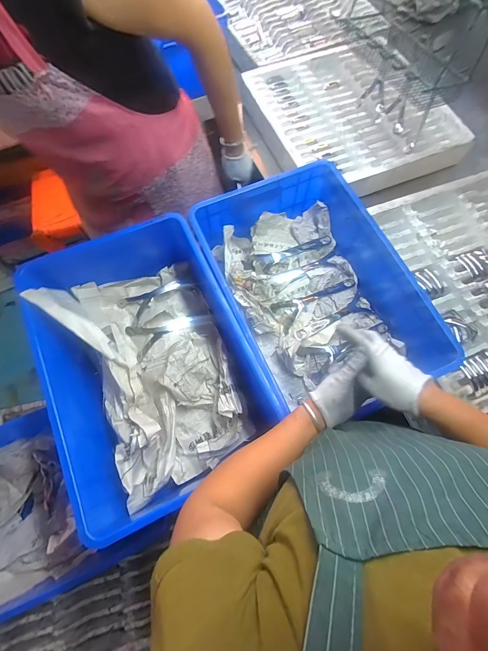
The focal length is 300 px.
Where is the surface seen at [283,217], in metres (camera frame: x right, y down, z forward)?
(0.100, -0.276, 0.768)

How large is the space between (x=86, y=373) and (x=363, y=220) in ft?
2.250

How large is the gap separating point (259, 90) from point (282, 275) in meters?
0.676

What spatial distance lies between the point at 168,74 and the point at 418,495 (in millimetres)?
785

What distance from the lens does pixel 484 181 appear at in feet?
2.756

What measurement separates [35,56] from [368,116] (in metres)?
0.905

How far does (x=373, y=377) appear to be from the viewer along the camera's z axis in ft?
1.374

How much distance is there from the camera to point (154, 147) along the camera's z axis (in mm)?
644

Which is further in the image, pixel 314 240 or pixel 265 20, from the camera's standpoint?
pixel 265 20

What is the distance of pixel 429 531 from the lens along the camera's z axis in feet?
0.703

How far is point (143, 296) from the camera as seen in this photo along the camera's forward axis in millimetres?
749

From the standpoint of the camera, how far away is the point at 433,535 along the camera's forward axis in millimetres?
210

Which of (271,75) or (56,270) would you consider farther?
(271,75)

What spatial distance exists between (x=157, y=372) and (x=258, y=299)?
278 millimetres

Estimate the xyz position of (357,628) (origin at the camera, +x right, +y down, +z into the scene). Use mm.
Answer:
(64, 171, 170)

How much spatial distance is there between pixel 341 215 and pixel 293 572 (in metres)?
0.691

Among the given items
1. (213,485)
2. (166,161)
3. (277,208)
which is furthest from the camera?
(277,208)

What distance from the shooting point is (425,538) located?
0.210 metres

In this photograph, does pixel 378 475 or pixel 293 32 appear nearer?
pixel 378 475

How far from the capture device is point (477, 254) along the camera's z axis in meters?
0.779

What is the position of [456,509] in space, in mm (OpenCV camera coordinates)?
(162, 141, 230)

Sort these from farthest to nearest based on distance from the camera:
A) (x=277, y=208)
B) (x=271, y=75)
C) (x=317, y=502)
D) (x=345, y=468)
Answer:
1. (x=271, y=75)
2. (x=277, y=208)
3. (x=345, y=468)
4. (x=317, y=502)

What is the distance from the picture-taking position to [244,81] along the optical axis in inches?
37.85
